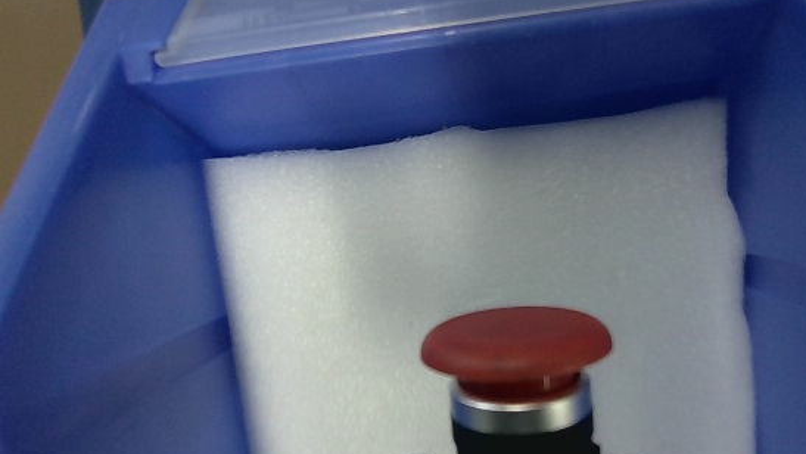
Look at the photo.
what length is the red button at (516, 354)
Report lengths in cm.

3.6cm.

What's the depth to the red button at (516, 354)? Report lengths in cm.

12.8cm.

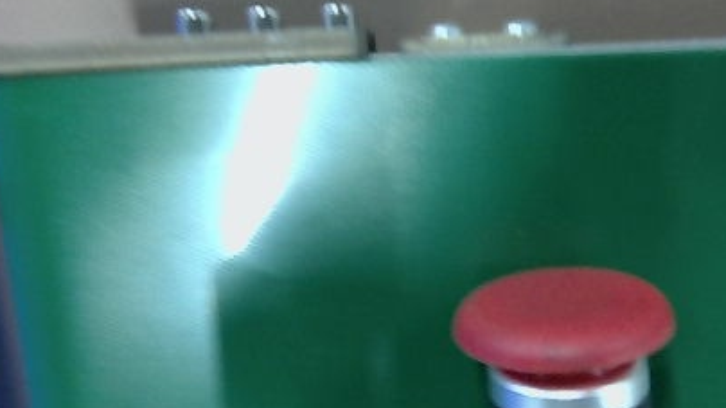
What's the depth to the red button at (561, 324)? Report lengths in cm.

16.0cm.

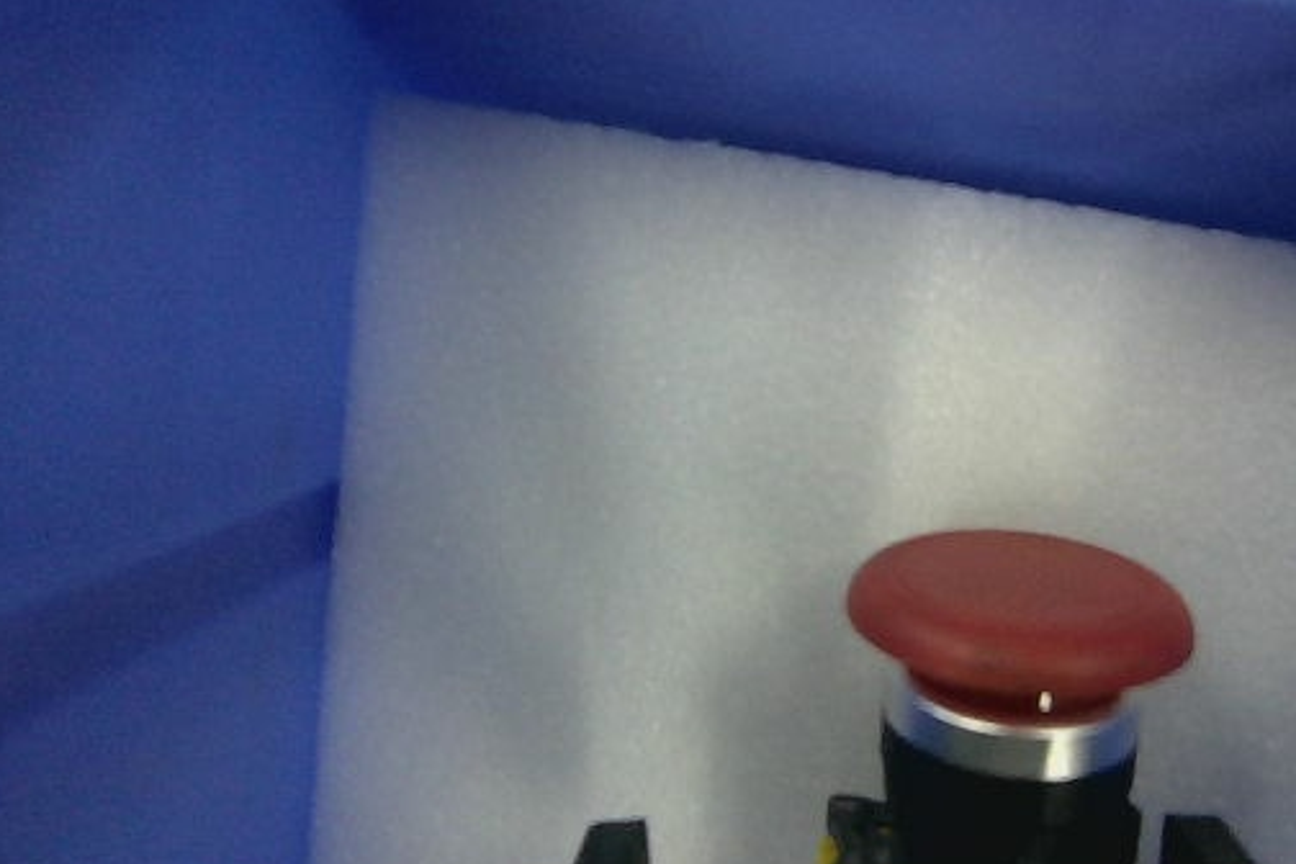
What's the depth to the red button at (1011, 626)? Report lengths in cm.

13.1cm.

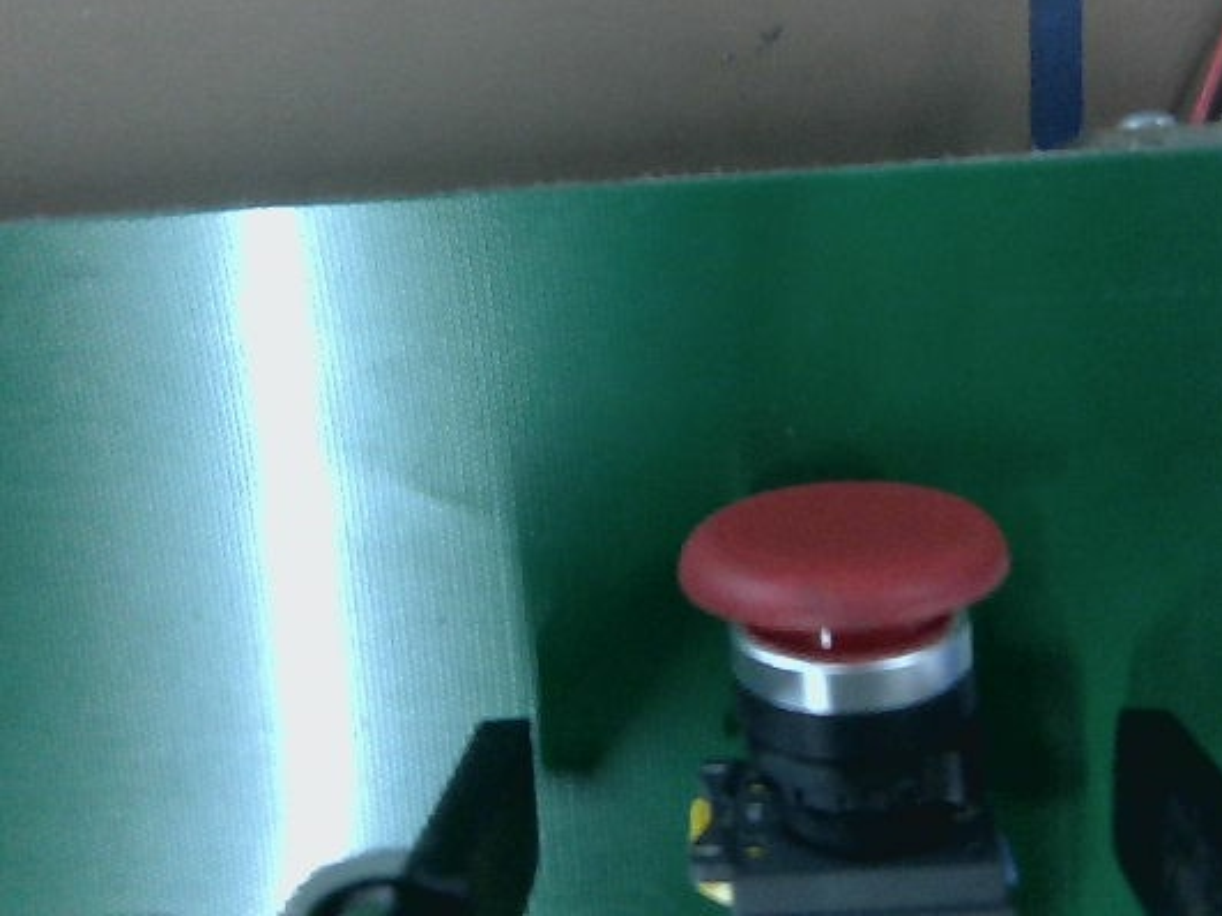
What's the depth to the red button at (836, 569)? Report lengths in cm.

12.7cm.

